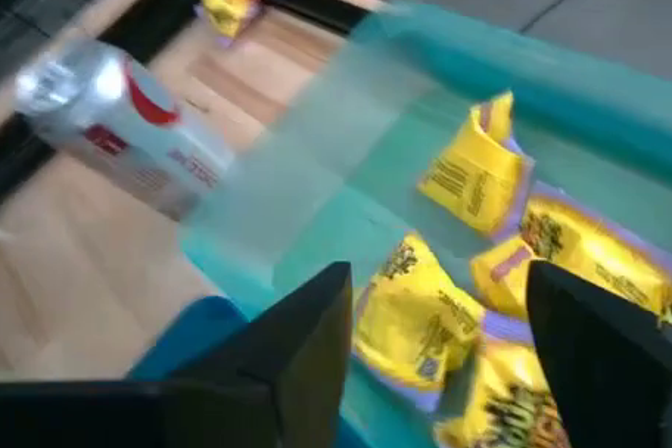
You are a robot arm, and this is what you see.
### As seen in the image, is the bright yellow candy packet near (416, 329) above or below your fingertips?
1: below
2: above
1

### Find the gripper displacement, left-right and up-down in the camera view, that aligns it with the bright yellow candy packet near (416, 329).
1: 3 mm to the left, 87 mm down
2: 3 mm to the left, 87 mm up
1

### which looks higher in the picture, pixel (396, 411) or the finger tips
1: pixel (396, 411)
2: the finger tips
2

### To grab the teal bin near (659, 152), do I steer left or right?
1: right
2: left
1

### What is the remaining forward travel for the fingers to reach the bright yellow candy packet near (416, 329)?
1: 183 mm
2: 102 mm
2

